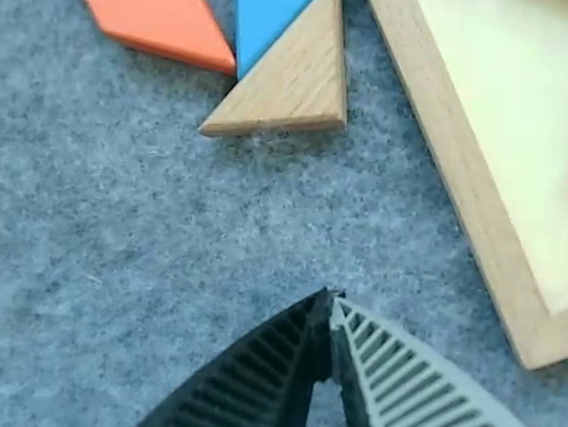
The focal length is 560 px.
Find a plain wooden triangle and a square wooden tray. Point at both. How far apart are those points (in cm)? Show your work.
Plain wooden triangle: at (294, 88), depth ≈ 12.7 cm
Square wooden tray: at (515, 63), depth ≈ 12.9 cm
Offset across the image ≈ 5.1 cm
Depth offset = 12.9 − 12.7 = 0.2 cm
Straight-line distance = √(offset across the image² + depth offset²) = √(5.1² + 0.2²) = 5.1 cm
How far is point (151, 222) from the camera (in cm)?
13.9
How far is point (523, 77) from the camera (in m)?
0.13
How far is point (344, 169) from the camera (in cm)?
13.4
